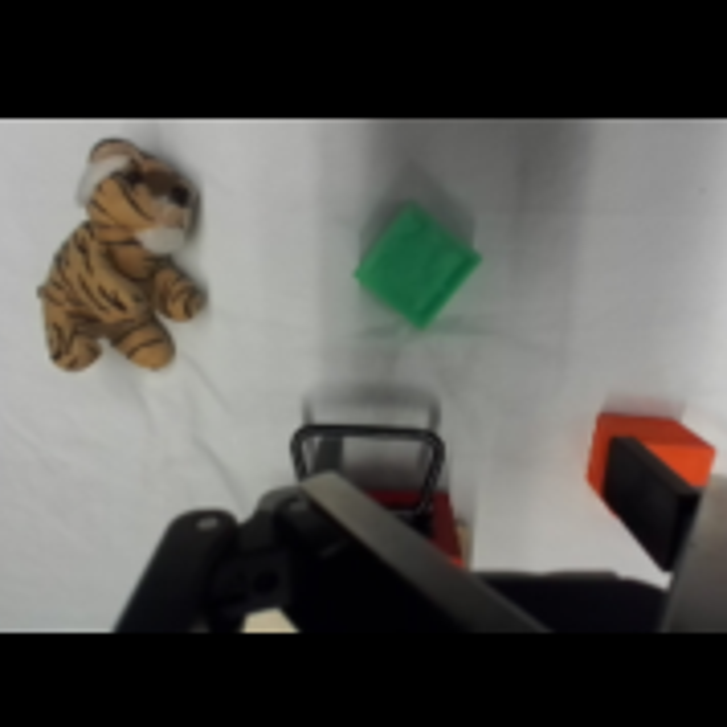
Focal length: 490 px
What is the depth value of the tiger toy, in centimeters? approximately 31.2 centimeters
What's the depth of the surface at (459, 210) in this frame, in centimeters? approximately 33.5 centimeters
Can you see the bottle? no
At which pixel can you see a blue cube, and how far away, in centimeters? I don't see any blue cube in this image.
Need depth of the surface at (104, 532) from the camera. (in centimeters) approximately 41.4 centimeters
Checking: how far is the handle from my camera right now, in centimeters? approximately 38.3 centimeters
